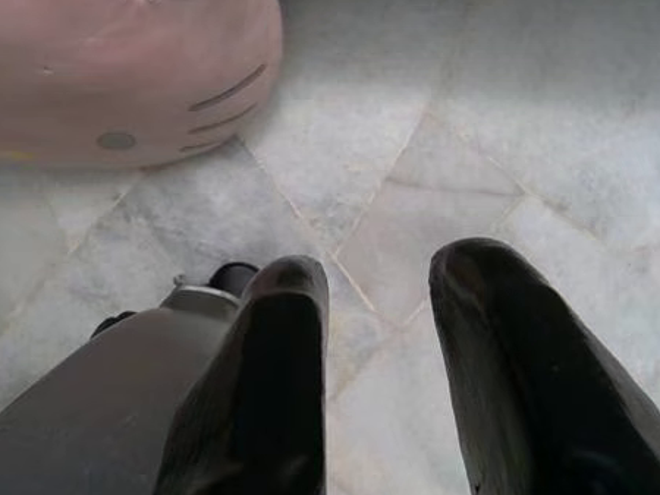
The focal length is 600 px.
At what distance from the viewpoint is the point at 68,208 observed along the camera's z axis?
59.6 centimetres

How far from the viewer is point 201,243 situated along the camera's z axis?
61.1cm

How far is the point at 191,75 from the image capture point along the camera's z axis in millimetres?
423

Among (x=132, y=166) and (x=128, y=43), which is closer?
(x=128, y=43)

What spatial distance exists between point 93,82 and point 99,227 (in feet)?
0.812

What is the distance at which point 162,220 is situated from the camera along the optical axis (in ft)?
1.993

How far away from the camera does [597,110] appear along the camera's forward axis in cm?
63.7

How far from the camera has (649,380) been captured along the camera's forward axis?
66.5 cm

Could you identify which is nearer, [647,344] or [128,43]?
[128,43]

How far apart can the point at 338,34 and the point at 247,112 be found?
0.139m

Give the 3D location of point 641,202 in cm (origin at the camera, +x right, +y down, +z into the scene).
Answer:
(33.1, -4.8, 65.1)

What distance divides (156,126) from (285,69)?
16.1 centimetres

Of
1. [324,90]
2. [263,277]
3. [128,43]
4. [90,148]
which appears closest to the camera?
[263,277]

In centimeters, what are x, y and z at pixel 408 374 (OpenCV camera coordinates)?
(8.3, 13.5, 63.6)

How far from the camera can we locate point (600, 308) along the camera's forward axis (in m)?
0.654

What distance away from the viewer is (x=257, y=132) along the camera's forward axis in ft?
1.969

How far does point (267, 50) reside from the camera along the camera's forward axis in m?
0.460

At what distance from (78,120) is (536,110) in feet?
1.472

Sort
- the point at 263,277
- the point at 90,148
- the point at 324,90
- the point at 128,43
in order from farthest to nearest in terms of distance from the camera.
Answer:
the point at 324,90 → the point at 90,148 → the point at 128,43 → the point at 263,277

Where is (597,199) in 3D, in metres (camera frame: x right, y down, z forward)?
(0.282, -0.051, 0.646)

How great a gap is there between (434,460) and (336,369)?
0.482 ft

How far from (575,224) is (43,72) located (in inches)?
20.88

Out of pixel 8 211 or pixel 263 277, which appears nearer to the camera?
pixel 263 277
